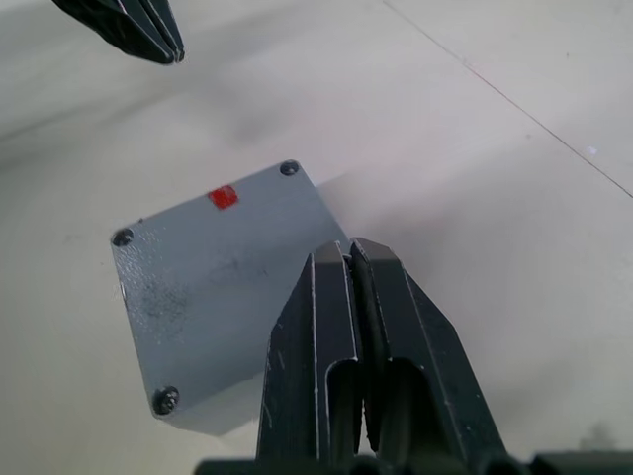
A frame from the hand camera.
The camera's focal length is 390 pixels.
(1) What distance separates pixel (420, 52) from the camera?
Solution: 26.8 cm
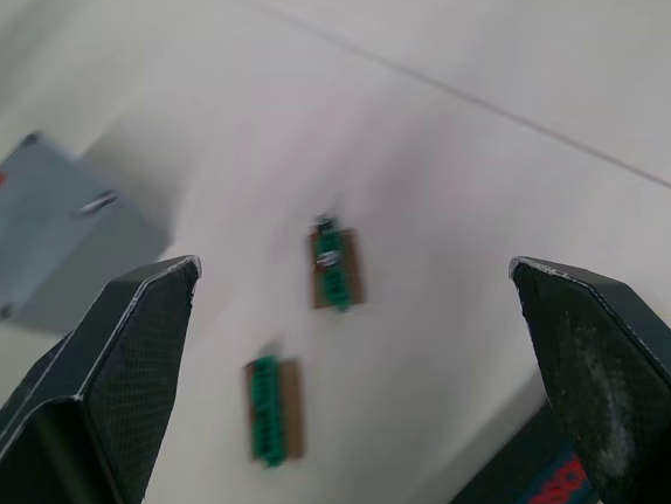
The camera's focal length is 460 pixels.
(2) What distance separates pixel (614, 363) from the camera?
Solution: 6.9 cm
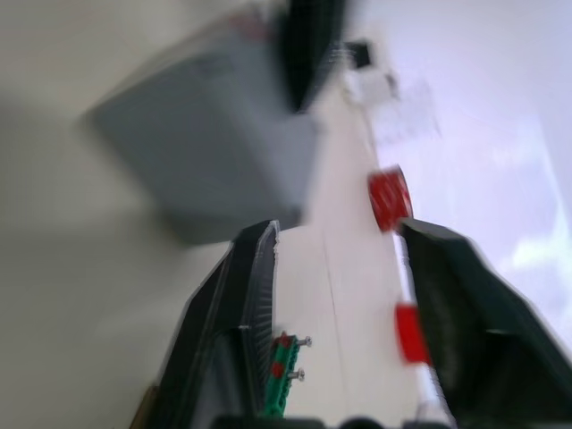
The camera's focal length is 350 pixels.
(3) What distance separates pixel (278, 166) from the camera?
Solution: 12.0 cm
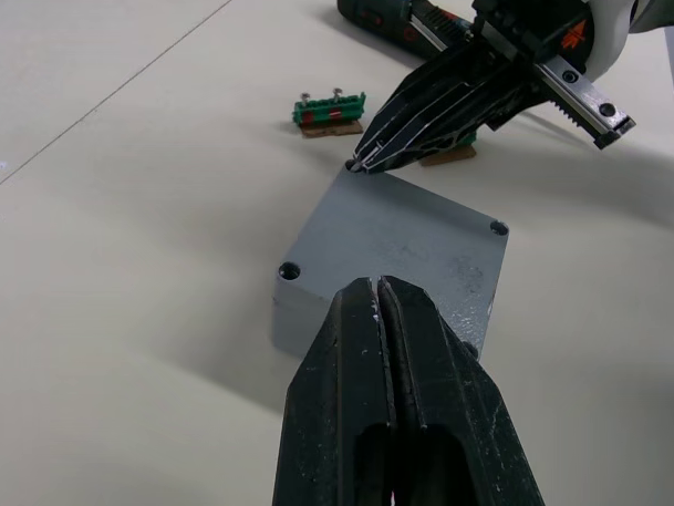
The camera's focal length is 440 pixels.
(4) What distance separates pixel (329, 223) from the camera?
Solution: 17.3 cm
